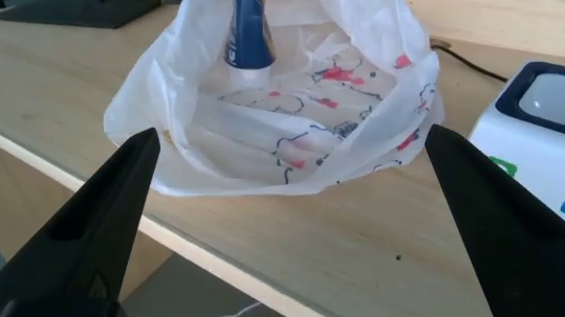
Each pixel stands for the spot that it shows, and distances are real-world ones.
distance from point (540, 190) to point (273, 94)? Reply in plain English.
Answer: In the real scene, point (540, 190) and point (273, 94) are separated by 24.2 cm, point to point.
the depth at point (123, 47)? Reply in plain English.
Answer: Judging by eye, point (123, 47) is 47.7 cm from the camera.
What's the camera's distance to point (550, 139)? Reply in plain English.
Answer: From the lens, point (550, 139) is about 21.5 cm away.
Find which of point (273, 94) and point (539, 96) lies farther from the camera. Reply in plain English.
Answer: When point (273, 94) and point (539, 96) are compared by camera distance, the farther is point (273, 94).
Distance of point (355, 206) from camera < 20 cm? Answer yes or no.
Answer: No.
